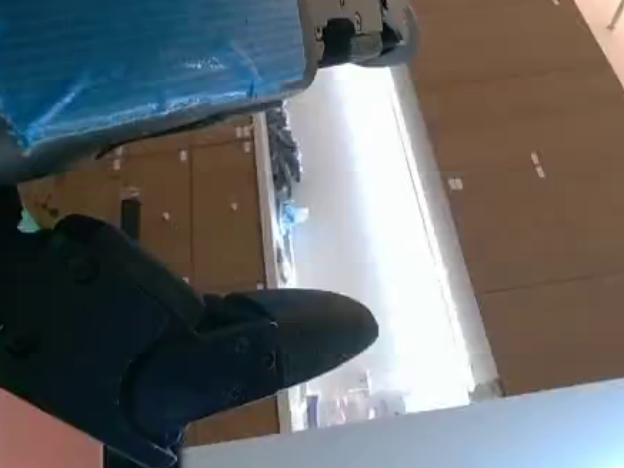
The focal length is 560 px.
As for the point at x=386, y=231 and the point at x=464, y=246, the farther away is the point at x=386, y=231.
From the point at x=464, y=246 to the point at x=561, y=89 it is 2.6 feet.
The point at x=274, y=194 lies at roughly 6.8 feet from the camera.
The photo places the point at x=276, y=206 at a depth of 6.7 feet.
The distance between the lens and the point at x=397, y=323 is 6.7 feet.
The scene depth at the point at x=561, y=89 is 6.7 feet.
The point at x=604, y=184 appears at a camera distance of 6.0 feet.
